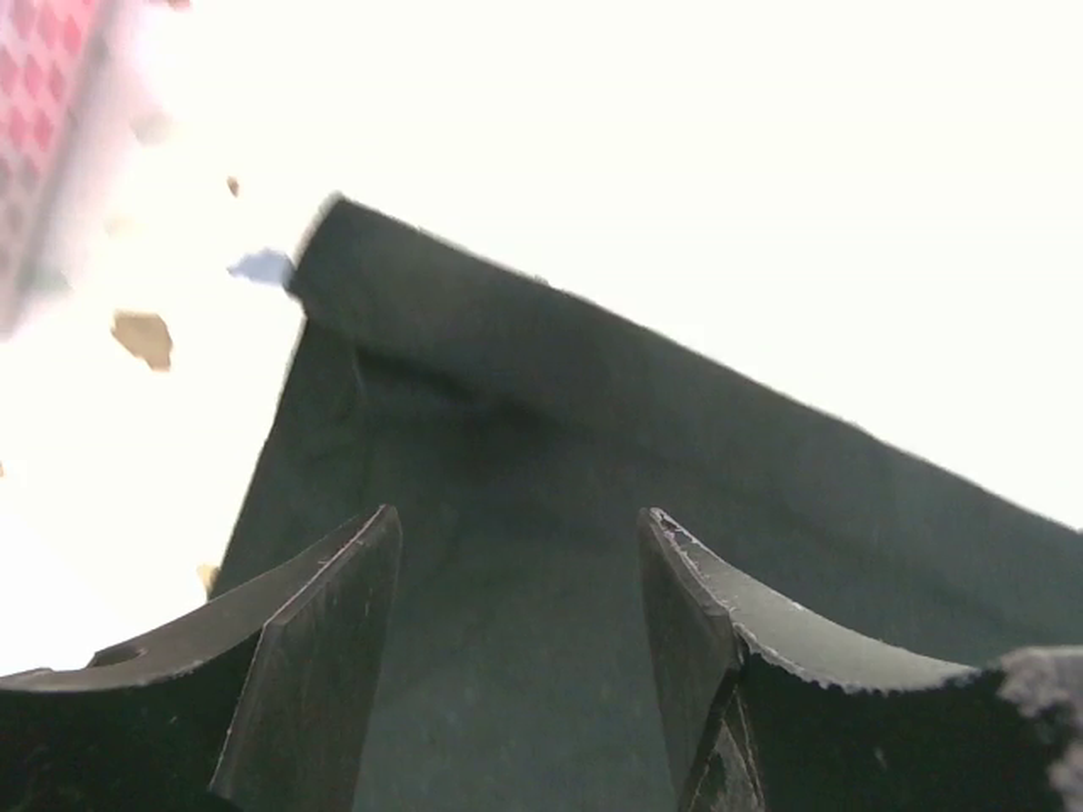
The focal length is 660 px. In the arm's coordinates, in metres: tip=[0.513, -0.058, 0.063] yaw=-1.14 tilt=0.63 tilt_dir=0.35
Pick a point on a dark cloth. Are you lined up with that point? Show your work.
Dark cloth: at (461, 393)
Where the gripper would land, going straight down: (513, 460)
Gap right in the image ≈ -0.015 m
Gap up in the image ≈ 0.020 m
Image right, in the arm's axes = (cos(yaw), sin(yaw)) = (cos(-1.14), sin(-1.14)) = (0.418, -0.909)
Image up, in the arm's axes = (-sin(yaw), cos(yaw)) = (0.909, 0.418)
Move = gap right × image right + gap up × image up = -0.015 × (0.418, -0.909) + 0.020 × (0.909, 0.418) = (0.012, 0.022) m
Target = tip + move = (0.513, -0.058) + (0.012, 0.022) = (0.525, -0.036) m
Distance to move = √(0.012² + 0.022²) = 0.025 m
Lined up (within 0.02 m)? 0.025 ≥ 0.02, so no
